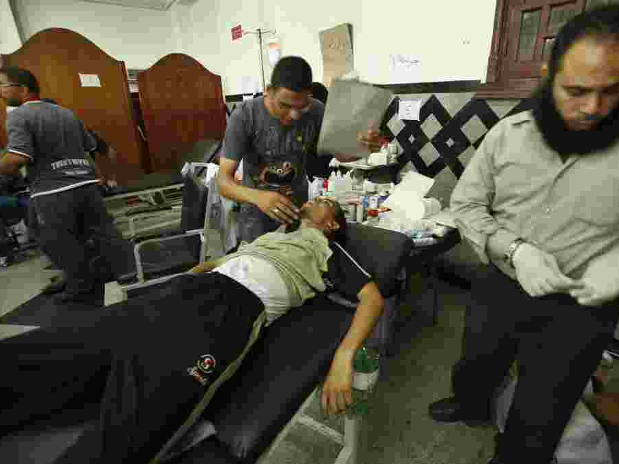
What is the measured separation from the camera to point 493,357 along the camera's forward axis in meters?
1.10

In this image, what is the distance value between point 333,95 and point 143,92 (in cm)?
403

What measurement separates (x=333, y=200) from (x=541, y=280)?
37.2 inches

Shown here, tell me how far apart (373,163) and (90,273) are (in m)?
2.29

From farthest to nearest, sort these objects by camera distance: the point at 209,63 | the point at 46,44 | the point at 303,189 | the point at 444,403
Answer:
1. the point at 209,63
2. the point at 46,44
3. the point at 303,189
4. the point at 444,403

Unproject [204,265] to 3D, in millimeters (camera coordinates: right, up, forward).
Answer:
(-477, -153, 1545)

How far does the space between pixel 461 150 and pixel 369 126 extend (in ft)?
2.57

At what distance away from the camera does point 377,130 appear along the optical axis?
1.80 m

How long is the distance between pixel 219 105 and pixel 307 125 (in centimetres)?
398

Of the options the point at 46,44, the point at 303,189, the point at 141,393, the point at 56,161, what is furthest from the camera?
the point at 46,44

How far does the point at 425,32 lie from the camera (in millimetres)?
2088

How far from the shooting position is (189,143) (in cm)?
519

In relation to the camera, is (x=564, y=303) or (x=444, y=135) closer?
(x=564, y=303)

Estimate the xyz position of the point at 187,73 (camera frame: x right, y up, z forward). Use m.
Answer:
(-1.75, 2.30, 4.88)

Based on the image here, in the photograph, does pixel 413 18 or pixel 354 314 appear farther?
pixel 413 18

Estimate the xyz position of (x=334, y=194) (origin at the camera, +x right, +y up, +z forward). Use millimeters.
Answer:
(158, 233, 2052)

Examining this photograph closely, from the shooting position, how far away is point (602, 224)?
2.79 feet

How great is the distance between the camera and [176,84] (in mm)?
4856

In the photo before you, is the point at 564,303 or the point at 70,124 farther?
the point at 70,124

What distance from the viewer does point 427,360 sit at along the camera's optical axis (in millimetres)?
1811

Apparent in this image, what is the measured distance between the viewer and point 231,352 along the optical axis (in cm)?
103

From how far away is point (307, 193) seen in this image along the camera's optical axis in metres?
1.97

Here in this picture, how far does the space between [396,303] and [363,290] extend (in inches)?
28.3
